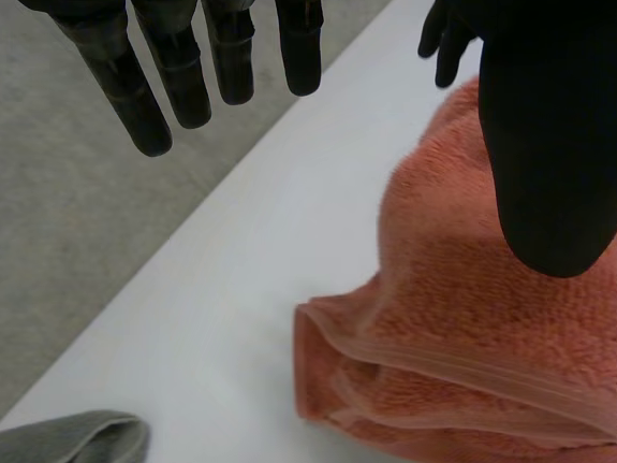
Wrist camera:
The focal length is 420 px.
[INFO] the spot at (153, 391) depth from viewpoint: 15.6 inches
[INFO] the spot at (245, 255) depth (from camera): 18.8 inches
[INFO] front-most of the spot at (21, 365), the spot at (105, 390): The spot at (105, 390)
